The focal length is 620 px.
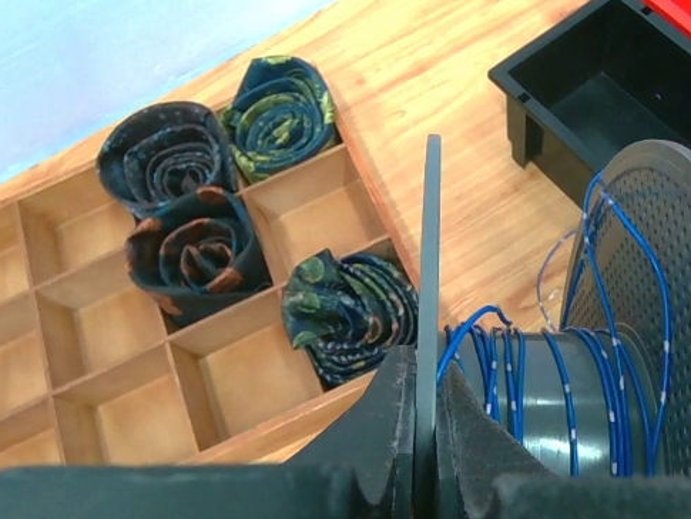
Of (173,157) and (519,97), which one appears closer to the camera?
(519,97)

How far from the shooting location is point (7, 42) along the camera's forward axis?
507 mm

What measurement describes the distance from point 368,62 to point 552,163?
202mm

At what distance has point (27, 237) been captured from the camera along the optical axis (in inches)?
19.91

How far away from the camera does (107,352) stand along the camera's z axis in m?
0.489

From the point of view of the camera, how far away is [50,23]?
50.8 centimetres

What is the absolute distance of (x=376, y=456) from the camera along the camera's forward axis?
83 mm

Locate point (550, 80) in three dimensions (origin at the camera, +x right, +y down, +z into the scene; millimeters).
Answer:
(156, -136, 457)

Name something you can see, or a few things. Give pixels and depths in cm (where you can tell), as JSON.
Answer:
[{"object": "grey spool", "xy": [684, 328], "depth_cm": 13.7}, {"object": "wooden tray", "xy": [29, 357]}]

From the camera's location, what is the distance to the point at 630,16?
421 millimetres

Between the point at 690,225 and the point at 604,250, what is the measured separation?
0.056 meters

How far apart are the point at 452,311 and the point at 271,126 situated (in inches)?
8.03

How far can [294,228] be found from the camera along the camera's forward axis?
0.496 metres

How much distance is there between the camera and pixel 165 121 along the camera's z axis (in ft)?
1.596

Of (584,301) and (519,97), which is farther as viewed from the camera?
(519,97)

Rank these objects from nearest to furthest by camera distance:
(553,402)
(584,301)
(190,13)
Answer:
(553,402) < (584,301) < (190,13)

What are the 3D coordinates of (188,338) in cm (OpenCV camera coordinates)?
(-10.6, 5.5, 43.8)

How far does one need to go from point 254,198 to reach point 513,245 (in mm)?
196
